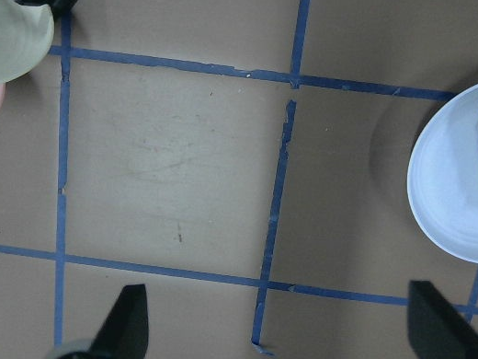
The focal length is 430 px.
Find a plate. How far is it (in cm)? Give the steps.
Pixel: (447, 186)
Edges: (469, 88), (469, 260)
Span in the image = 260 - 88 = 172 px
True span ≈ 18.8 cm
Depth = focal length * true span / span in the image = 430 * 18.8 / 172 = 47.0 cm
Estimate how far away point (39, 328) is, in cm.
54.2
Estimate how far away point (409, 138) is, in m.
0.460
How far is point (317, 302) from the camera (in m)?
0.515
